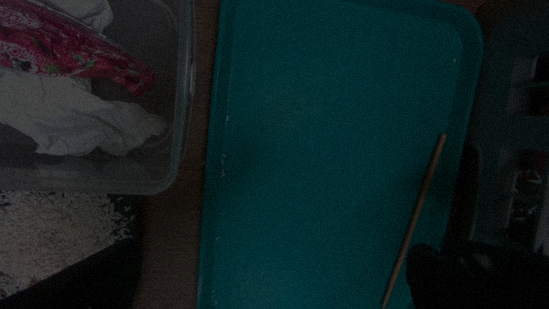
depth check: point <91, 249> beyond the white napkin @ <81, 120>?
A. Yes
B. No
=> A
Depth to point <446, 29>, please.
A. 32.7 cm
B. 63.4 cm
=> A
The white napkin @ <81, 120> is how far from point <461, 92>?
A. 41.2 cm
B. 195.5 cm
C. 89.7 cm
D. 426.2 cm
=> A
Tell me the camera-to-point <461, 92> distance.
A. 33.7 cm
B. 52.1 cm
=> A
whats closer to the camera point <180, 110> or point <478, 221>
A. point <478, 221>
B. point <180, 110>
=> B
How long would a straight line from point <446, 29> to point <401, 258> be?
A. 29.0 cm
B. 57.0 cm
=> A
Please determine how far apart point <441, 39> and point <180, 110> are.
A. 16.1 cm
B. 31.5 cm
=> B
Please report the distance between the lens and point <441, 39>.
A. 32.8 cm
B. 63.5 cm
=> A
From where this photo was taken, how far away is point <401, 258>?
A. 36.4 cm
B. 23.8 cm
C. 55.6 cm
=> A
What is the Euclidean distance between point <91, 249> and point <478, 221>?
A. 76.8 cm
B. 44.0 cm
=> B
